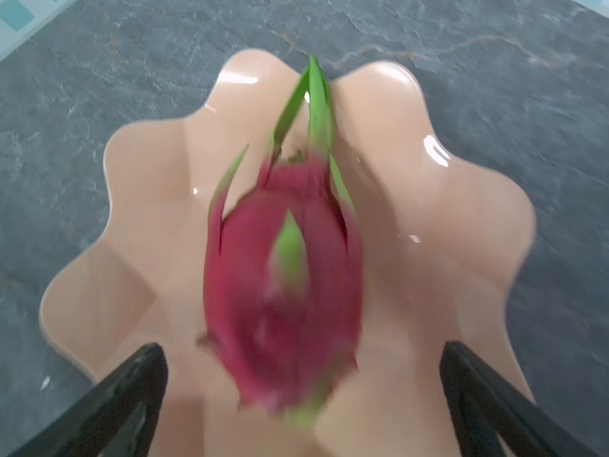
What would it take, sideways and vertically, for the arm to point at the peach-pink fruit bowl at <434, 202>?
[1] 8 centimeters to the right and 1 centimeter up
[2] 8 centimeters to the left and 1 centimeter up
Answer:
[1]
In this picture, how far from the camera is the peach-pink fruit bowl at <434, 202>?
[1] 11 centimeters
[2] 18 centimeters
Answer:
[2]
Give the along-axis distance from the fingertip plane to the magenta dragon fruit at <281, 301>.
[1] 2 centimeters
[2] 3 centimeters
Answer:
[2]
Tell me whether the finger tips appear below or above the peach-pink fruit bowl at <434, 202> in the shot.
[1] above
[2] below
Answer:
[2]
